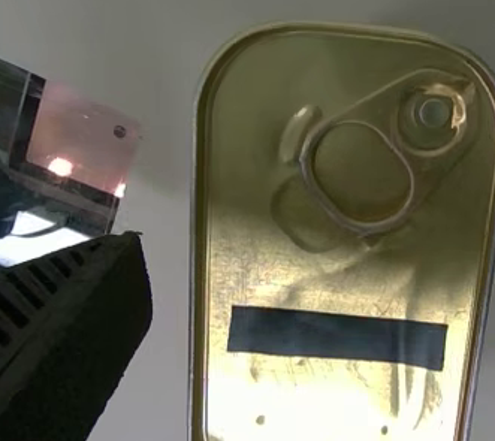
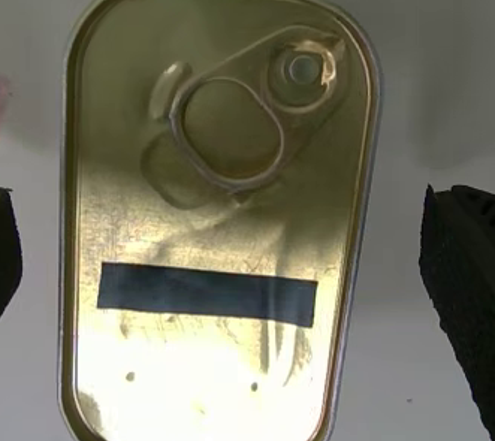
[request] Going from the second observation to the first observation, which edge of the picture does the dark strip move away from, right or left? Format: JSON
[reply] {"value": "left"}
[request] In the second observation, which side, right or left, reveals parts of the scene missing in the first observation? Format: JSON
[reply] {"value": "right"}
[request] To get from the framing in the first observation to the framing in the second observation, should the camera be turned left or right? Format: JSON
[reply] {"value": "right"}
